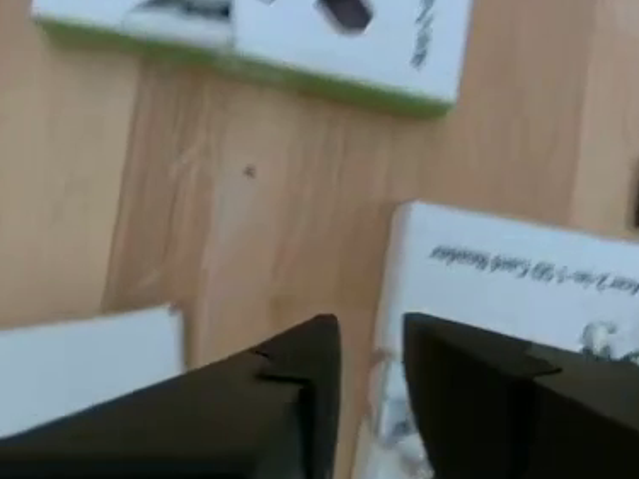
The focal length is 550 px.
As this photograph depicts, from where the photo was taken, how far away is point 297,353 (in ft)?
0.256

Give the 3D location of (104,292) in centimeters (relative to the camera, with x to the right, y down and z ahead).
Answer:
(-6.3, 1.5, 16.0)

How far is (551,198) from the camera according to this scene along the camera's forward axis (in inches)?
7.27

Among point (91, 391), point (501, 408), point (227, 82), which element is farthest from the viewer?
point (227, 82)

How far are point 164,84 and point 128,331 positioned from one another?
0.073 metres

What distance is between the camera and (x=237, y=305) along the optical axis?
0.547 ft

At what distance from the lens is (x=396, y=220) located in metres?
0.174

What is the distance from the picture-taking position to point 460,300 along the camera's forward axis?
164 mm

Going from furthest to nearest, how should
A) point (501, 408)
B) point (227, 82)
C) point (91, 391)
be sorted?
1. point (227, 82)
2. point (91, 391)
3. point (501, 408)

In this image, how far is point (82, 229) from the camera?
159 mm

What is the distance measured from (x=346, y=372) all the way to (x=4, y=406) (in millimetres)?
96

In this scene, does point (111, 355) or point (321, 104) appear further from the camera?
point (321, 104)

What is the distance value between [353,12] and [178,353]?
0.357 ft

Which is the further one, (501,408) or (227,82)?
(227,82)

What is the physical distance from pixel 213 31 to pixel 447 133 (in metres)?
0.079

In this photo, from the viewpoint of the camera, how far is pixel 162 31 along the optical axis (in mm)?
150

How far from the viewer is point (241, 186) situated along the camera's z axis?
16.7cm

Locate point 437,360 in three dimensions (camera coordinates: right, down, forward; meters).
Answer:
(0.018, 0.019, 0.085)

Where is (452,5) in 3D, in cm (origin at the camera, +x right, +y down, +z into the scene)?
(4.0, -7.0, 16.5)

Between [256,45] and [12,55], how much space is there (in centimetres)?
7.0

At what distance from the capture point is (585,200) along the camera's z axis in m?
0.187

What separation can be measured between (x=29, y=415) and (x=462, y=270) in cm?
12.7

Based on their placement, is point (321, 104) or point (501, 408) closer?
point (501, 408)
